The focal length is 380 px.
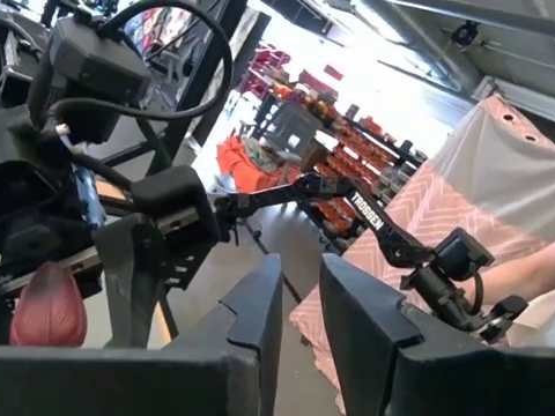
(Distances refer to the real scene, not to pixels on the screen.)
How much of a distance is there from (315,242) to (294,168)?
114.3 centimetres

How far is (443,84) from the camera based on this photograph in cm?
563.4

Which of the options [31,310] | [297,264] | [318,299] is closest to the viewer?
[31,310]

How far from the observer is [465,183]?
192.1 cm

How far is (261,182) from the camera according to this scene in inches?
115.96

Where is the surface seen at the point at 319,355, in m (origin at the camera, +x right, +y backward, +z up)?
(0.257, -2.298, -0.906)

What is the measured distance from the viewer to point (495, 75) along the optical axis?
18.603 feet

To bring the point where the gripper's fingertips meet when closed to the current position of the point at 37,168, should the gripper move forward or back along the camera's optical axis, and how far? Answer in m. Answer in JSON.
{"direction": "forward", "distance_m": 0.063}

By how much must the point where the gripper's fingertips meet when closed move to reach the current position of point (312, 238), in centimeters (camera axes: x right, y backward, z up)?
(36.6, -392.3, -30.9)

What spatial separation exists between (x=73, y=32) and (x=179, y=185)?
0.106 meters

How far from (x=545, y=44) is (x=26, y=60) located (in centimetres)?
557.1

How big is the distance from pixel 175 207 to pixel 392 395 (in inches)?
6.56

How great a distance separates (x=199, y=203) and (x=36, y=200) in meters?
0.083

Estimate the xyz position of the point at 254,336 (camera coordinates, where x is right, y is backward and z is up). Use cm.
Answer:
(-0.4, -6.1, -2.1)

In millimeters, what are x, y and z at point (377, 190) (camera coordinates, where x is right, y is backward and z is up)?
(968, -3682, 173)

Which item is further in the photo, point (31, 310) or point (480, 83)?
point (480, 83)

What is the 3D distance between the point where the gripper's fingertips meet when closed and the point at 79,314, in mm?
132

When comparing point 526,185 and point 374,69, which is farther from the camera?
point 374,69

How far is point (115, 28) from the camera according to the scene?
8.79 inches

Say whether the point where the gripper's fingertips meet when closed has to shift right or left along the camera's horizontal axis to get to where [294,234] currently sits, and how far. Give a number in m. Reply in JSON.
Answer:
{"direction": "right", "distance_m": 0.161}

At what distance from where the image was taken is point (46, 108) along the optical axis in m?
0.206

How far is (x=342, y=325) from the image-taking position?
3.30 inches

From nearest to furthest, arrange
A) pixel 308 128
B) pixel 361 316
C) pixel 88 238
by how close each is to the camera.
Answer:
pixel 361 316 → pixel 88 238 → pixel 308 128

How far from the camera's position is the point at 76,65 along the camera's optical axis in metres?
0.204

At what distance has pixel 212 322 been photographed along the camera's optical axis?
0.215 feet

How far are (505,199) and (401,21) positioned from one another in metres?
3.979

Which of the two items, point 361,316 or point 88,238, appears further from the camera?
point 88,238
